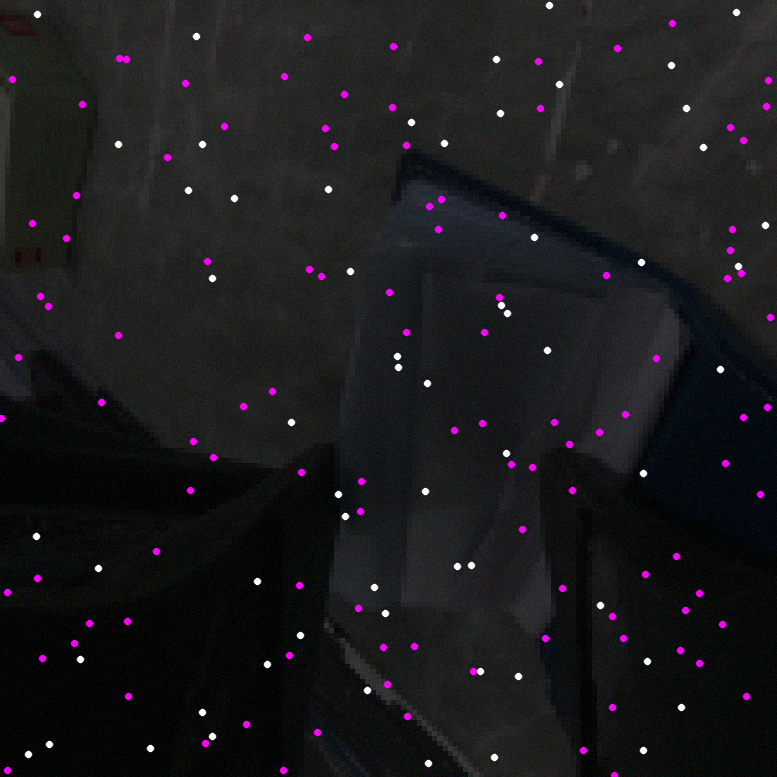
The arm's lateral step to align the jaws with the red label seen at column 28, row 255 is 22.5 cm to the left.
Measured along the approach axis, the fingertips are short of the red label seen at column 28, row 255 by 17.7 cm.
